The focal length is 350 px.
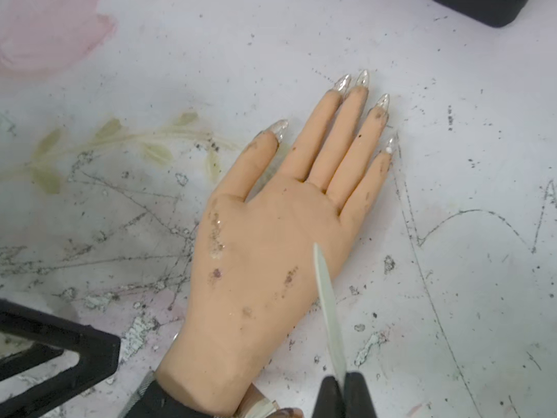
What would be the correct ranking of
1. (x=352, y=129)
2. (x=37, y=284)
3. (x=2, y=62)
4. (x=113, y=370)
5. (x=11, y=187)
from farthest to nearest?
1. (x=2, y=62)
2. (x=11, y=187)
3. (x=37, y=284)
4. (x=352, y=129)
5. (x=113, y=370)

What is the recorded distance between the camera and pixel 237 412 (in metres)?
0.187

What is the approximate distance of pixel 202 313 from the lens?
0.611ft

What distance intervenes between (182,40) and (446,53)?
0.694 ft

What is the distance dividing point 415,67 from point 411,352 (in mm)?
190

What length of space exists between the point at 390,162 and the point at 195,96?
0.516 ft

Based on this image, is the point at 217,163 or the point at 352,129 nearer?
the point at 352,129

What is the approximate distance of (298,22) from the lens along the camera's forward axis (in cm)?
28.0

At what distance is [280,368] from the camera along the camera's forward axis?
0.211 metres

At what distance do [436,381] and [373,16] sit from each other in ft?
0.831

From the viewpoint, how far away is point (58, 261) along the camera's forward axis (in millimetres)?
259

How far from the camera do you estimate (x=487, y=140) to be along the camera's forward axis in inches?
8.75

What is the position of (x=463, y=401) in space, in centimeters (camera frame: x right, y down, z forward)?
(10.6, 10.2, 18.5)

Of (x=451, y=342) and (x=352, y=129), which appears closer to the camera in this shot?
(x=451, y=342)

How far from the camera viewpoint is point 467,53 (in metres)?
0.244

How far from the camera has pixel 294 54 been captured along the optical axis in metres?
0.272

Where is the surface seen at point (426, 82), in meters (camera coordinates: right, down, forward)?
(0.113, -0.090, 0.244)

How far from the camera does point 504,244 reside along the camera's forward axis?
202mm

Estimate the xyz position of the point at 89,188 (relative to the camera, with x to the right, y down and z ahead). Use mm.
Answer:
(-129, -14, 271)

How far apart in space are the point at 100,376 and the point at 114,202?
0.418 feet

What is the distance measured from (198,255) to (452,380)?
0.159 meters

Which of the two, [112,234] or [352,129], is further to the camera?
[112,234]

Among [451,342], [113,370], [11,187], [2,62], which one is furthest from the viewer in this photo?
[2,62]
